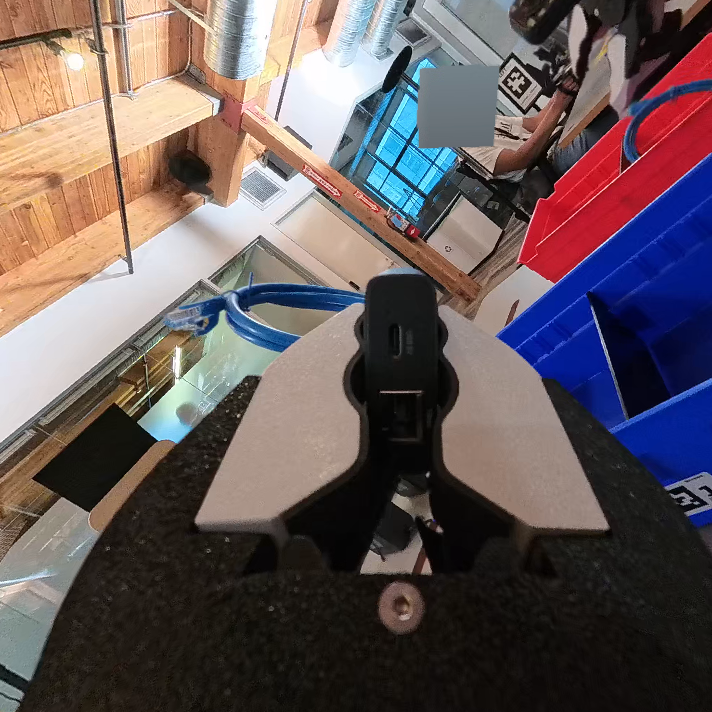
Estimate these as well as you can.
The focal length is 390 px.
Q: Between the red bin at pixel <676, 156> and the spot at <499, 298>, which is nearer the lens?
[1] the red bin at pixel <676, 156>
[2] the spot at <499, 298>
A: [1]
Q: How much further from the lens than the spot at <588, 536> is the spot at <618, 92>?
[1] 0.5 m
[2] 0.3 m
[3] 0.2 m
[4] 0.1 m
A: [2]
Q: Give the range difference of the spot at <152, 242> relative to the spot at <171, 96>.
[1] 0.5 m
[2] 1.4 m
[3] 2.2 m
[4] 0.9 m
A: [4]
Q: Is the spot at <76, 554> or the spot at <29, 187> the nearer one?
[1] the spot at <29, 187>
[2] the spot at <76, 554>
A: [1]
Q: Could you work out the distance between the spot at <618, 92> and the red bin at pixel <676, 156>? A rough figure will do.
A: 0.1 m
